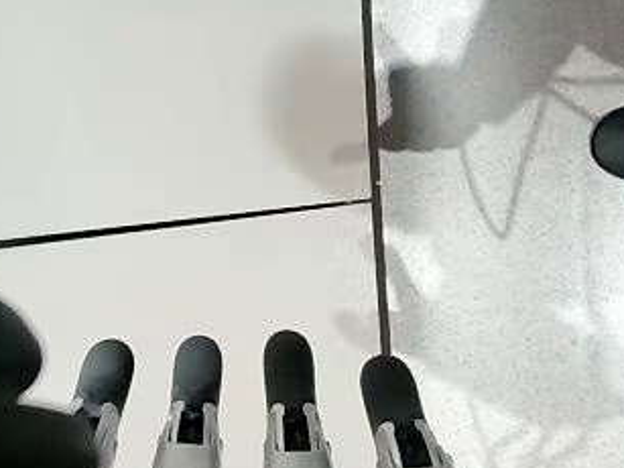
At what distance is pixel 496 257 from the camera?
712mm

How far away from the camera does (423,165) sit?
0.757 meters

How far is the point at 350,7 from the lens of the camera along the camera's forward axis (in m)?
0.636

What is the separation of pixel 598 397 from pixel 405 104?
382mm

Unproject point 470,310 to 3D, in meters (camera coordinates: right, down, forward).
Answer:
(0.177, 0.089, 0.726)

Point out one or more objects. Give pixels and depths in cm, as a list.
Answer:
- floor (590,456): 66.0 cm

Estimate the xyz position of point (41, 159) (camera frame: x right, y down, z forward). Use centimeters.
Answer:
(-14.0, -3.9, 29.9)

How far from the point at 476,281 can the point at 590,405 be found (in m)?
0.167

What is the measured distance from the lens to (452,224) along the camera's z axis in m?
0.739

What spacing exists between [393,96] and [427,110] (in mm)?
48

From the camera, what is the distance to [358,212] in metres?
0.650

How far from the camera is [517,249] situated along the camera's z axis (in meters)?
0.704

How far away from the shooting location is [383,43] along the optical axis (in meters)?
0.784

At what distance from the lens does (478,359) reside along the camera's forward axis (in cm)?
72.0

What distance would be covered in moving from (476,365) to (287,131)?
0.370 meters
